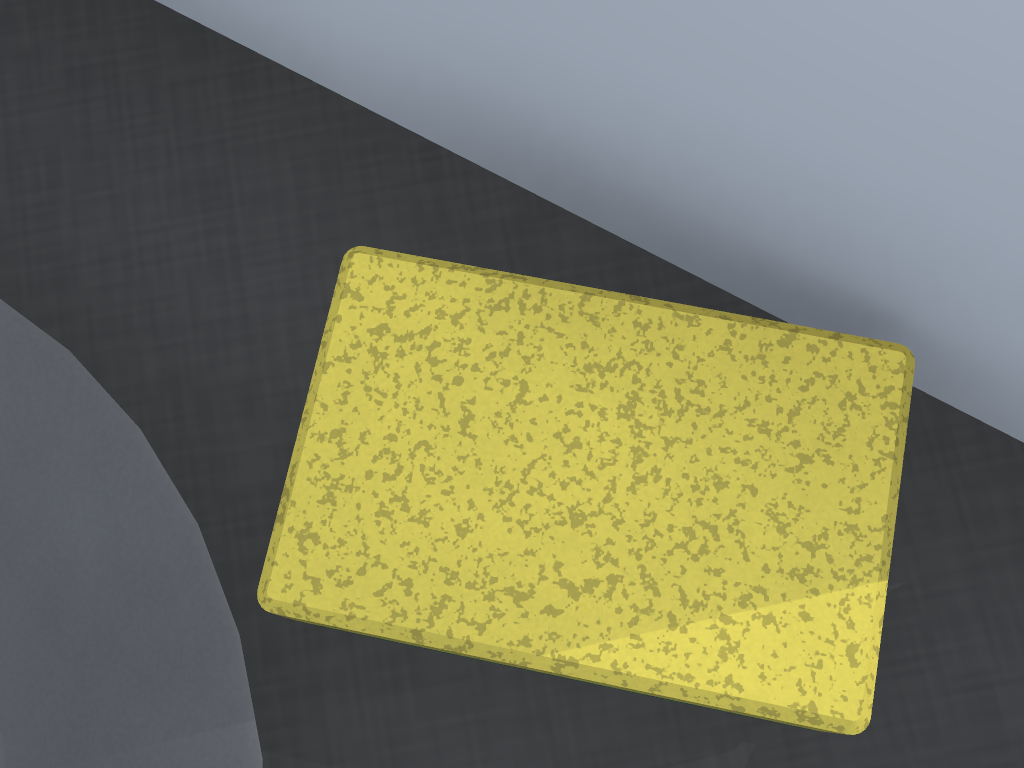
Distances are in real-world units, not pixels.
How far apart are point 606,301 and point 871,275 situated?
0.135 ft

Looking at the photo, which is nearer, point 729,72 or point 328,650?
point 729,72

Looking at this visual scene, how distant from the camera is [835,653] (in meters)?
0.174

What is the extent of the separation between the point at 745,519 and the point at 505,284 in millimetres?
53

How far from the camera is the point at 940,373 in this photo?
0.202m

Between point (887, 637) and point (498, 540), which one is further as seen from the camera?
point (887, 637)

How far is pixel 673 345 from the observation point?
0.615 ft

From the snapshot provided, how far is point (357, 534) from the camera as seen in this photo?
18.2 cm

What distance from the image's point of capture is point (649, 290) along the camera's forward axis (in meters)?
0.219

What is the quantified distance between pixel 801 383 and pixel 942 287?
2.5 centimetres

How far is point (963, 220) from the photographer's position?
0.508 feet

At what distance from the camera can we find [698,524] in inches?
7.09

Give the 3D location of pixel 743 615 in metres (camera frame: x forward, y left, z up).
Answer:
(0.176, -0.034, -0.034)

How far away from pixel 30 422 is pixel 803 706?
13.3 cm

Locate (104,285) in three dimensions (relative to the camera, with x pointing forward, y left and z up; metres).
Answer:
(0.223, 0.077, 0.019)

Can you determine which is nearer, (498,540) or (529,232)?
(498,540)

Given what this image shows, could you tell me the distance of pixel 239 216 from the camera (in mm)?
226
